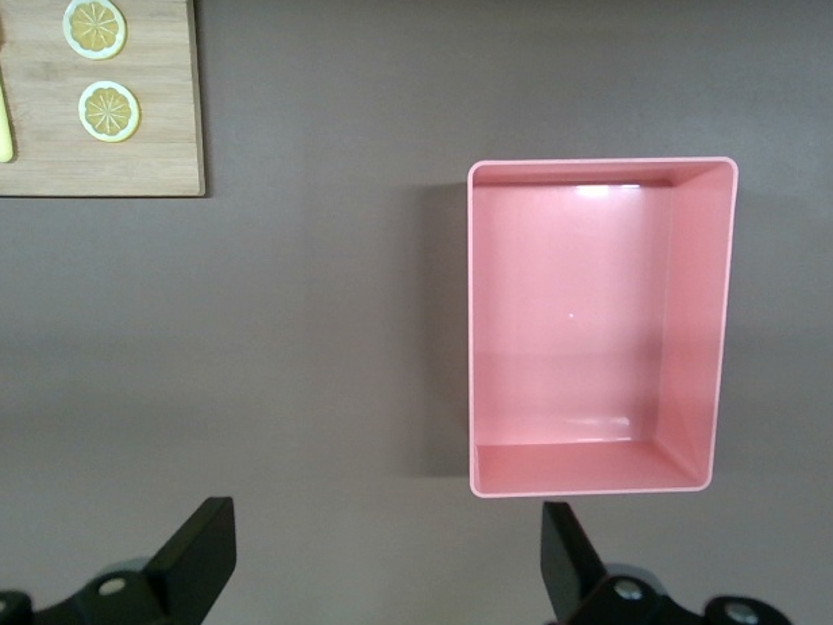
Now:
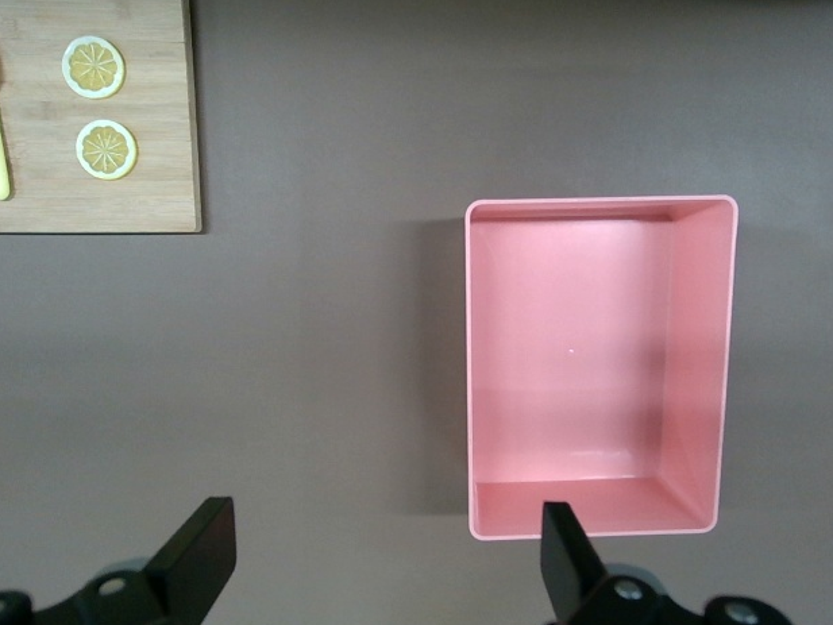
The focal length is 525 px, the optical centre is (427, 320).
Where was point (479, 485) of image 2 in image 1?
[480, 447]
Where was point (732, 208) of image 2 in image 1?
[732, 171]
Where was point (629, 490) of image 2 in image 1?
[627, 452]
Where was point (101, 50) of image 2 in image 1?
[102, 9]
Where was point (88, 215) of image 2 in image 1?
[92, 178]
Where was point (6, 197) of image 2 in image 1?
[9, 159]
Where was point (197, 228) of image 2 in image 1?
[201, 192]
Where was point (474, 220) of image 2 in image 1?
[476, 184]
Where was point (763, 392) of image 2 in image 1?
[759, 357]
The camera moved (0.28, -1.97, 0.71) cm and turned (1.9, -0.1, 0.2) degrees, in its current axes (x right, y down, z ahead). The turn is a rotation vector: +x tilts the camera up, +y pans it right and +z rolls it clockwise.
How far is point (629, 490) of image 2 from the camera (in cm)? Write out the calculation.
Match in image 1: (627, 452)
Lens distortion: small
Without the rotation = (627, 452) rotated by (-1.9, 0.1, -0.2) degrees = (630, 470)
Parallax in y = 470 - 490 = -20 px
Pixels from centre = 470 - 320 = 150 px
Depth = (focal length × move down - pixels from centre × move ahead) / parallax = (525 × (-1.97) - 150 × 0.71) / (-20) = (-1034.25 - 106.5) / (-20) = -1140.75 / (-20) = 57.0 cm
